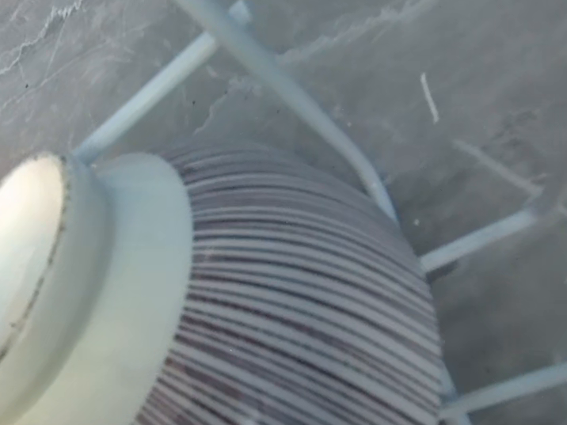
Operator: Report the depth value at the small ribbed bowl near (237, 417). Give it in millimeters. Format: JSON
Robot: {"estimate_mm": 73}
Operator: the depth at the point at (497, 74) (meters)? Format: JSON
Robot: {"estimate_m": 0.14}
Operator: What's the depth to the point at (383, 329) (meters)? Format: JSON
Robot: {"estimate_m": 0.09}
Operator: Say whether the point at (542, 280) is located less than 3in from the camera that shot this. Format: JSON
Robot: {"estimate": false}
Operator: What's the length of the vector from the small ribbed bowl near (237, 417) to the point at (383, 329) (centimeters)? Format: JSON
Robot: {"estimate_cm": 3}
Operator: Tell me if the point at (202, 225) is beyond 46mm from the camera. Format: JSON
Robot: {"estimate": true}
